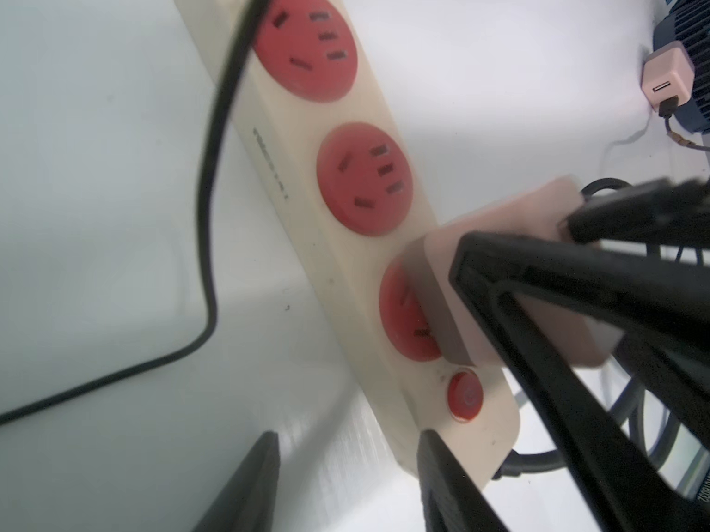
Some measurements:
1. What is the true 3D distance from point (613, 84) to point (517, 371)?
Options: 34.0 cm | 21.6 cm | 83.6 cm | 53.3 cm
34.0 cm
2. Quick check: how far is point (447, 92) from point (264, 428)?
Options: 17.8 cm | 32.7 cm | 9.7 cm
17.8 cm
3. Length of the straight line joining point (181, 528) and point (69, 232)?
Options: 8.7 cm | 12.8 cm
8.7 cm
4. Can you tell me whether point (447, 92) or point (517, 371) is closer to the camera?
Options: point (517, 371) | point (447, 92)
point (517, 371)
